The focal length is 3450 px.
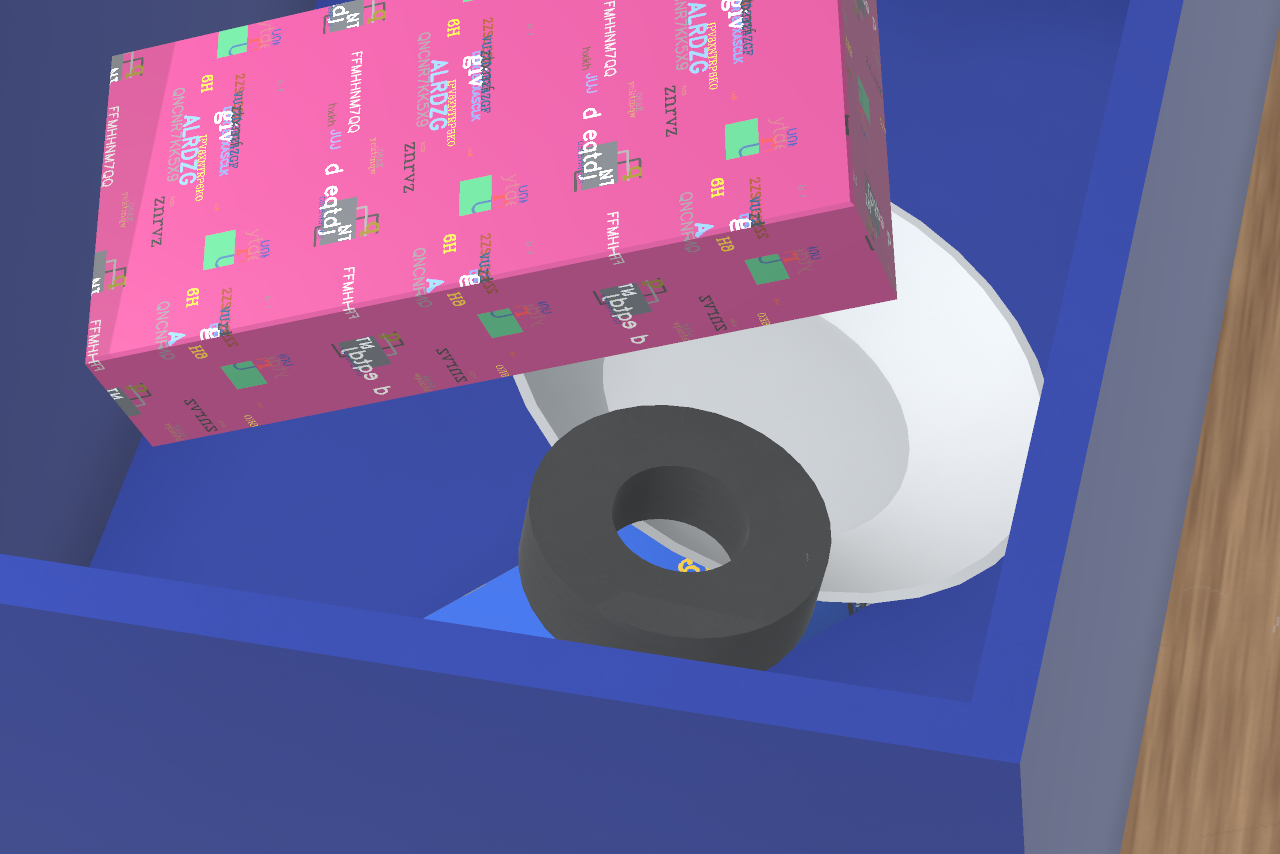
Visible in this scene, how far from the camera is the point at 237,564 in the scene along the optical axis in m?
0.94

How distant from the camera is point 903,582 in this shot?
2.730ft

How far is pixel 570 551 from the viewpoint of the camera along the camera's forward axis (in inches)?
30.55

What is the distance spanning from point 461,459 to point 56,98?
15.3cm

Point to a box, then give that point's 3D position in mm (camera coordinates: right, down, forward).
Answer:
(475, 196), at (-36, -50, 744)

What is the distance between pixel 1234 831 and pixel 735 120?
24.4 cm

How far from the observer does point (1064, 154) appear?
0.99 meters

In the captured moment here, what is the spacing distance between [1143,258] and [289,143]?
19.2 cm

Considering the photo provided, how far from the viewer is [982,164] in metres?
0.99

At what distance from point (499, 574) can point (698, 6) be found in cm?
22.3

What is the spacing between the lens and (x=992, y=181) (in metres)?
0.99

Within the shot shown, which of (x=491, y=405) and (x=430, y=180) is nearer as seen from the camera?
(x=430, y=180)

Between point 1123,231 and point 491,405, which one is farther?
point 491,405

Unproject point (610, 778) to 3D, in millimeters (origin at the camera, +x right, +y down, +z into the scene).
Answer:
(-6, 68, 669)

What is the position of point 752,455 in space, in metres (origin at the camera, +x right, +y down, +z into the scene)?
(0.026, 0.007, 0.804)

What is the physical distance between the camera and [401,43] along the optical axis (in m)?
0.78

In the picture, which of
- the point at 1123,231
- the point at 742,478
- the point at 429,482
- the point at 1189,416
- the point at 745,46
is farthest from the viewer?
the point at 429,482

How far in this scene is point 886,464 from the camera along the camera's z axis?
34.59 inches
